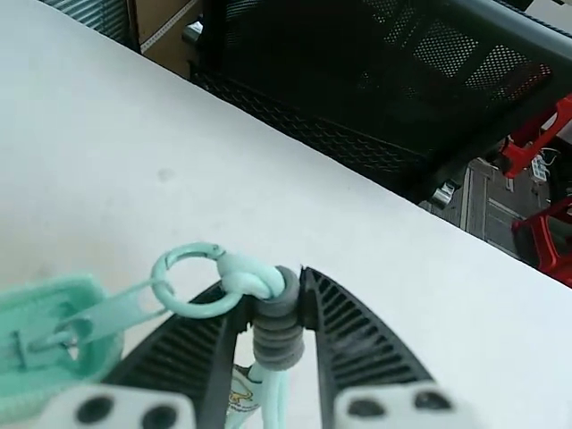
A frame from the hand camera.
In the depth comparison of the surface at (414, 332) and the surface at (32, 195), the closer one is the surface at (32, 195).
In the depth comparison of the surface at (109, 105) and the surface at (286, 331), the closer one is the surface at (286, 331).
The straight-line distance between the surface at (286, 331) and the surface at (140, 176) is 28 cm.
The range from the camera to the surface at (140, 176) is 37 cm.
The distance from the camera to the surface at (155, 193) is 36 cm.
